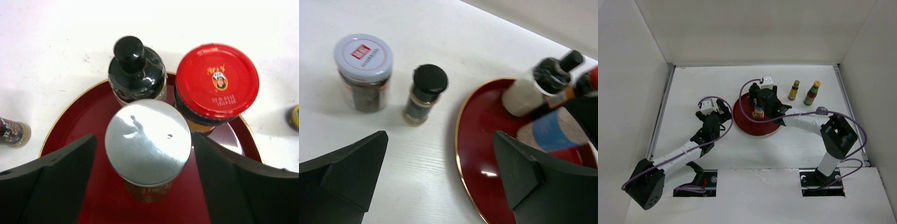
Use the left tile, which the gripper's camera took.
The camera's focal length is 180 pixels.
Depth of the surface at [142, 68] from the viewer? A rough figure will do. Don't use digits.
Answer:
seven inches
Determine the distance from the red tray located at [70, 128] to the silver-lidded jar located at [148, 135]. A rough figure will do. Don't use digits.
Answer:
eight inches
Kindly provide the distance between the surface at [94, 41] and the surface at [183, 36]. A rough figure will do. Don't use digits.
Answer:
six inches
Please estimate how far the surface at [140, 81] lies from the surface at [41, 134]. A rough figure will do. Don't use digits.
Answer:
eight inches
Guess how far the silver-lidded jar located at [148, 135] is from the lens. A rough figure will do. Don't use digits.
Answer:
five inches
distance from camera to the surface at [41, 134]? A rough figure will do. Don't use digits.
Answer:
eleven inches
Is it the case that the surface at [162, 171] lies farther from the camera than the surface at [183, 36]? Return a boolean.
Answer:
false
